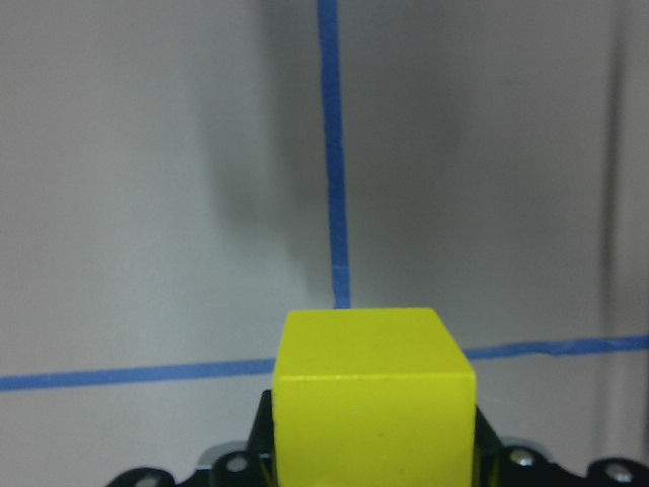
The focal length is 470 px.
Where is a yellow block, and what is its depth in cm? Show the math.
Pixel: (375, 385)
Endpoints: (273, 397), (475, 397)
Size in pixels = 475 - 273 = 202 px
Actual size ≈ 5.1 cm
Distance = focal length * actual size / size in pixels = 470 * 5.1 / 202 = 11.9 cm
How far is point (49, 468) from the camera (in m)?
0.30
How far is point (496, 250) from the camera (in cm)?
27.1
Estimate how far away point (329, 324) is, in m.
0.15
